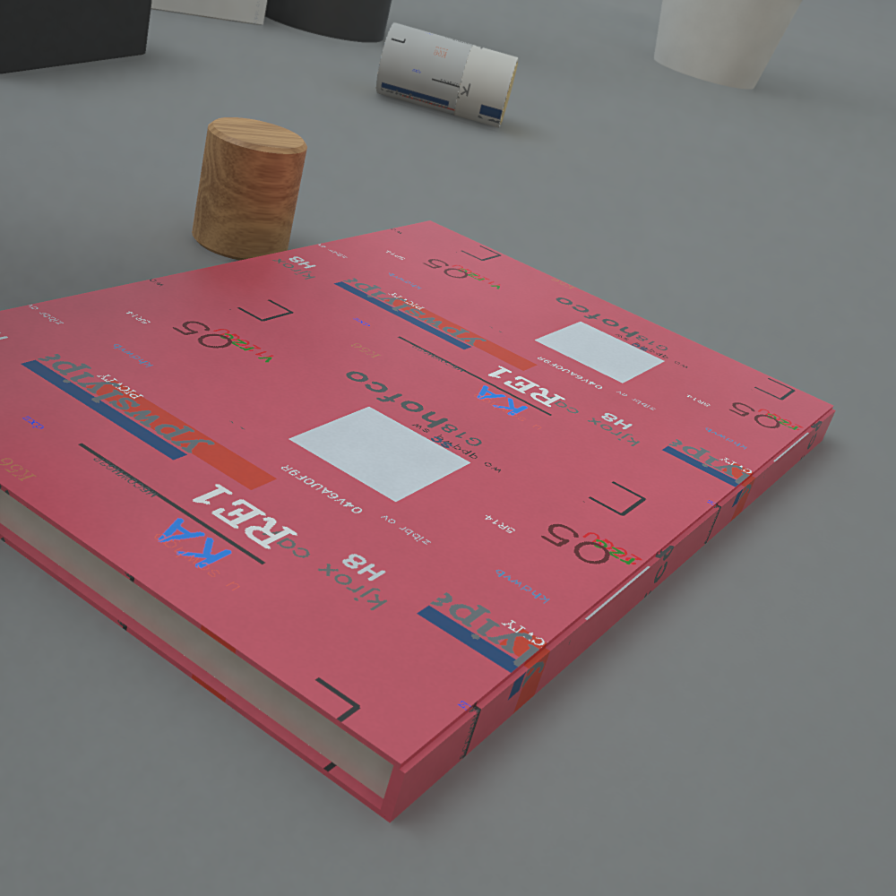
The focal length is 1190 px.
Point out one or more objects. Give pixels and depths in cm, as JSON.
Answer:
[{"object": "cylinder", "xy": [247, 188], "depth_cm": 32.7}, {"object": "book", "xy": [374, 481], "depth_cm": 22.7}]

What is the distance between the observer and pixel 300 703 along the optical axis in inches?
6.82

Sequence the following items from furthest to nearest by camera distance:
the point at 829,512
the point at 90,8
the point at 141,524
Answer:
the point at 90,8
the point at 829,512
the point at 141,524

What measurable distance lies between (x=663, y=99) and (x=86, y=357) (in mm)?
593

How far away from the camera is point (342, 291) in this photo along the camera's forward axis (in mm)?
308

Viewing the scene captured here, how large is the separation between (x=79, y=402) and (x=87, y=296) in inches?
1.98

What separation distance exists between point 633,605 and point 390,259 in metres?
0.147

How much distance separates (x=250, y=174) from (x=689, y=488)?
15.1 centimetres

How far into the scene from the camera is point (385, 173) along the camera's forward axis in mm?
452

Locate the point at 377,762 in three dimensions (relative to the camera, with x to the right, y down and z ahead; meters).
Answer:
(-0.010, 0.044, 0.168)

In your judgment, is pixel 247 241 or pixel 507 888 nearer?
pixel 507 888

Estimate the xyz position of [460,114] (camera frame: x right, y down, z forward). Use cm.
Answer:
(0.6, -15.7, 56.1)

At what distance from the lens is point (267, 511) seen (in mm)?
209

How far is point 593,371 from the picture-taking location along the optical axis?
302 mm

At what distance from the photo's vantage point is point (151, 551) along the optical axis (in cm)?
19.0

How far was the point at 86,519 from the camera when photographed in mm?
194

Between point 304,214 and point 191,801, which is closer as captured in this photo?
point 191,801

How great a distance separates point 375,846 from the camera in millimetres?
163
